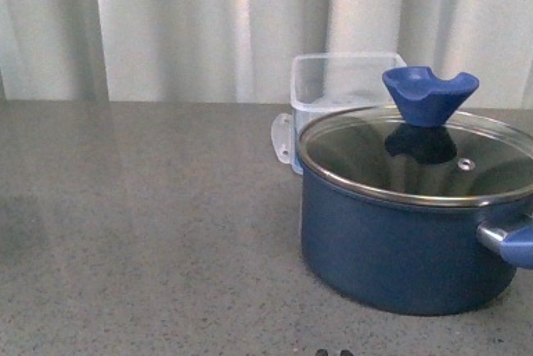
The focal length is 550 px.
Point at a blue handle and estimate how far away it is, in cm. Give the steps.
Pixel: (425, 99)
Endpoints: (391, 96), (468, 96)
Size in pixels = 468 - 391 = 77 px
True size ≈ 4.8 cm
Depth = focal length · true size / size in pixels = 550 · 4.8 / 77 = 34.3 cm
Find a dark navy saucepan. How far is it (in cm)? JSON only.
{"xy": [436, 209], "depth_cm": 31.3}
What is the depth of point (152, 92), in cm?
78.2
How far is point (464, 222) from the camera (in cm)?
32.0
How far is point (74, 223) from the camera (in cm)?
47.5
